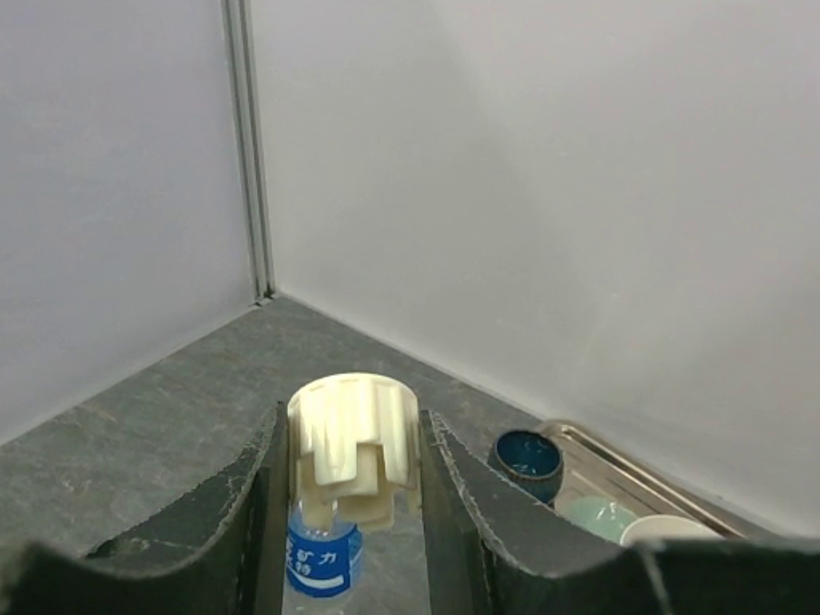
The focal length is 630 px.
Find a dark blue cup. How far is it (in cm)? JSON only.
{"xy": [526, 457], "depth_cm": 72.5}
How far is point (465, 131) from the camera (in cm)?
76.3
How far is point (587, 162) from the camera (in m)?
0.684
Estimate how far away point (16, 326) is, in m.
0.838
